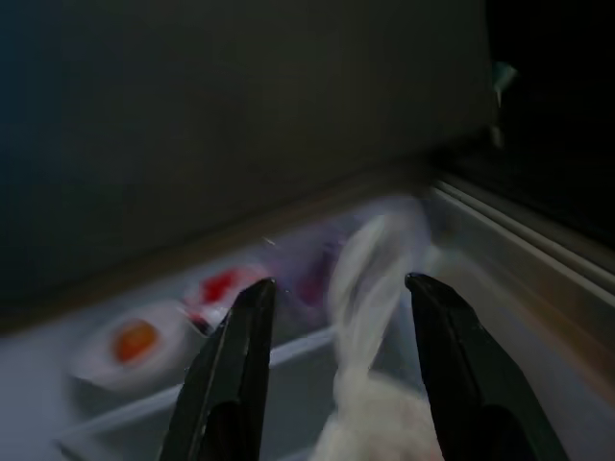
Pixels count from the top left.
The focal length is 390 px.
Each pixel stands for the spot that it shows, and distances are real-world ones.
The vector from the point at (227, 397) to the point at (455, 347) has a length of 45 millimeters.
In the real scene, the point at (466, 342) and the point at (526, 386) are separated by 12 millimeters, point to point.
The point at (466, 342) appears at a camera distance of 77 millimeters.
In this image, the depth of the point at (526, 386) is roughly 70 millimeters.
The camera sees the point at (229, 362) at a depth of 74 millimeters.
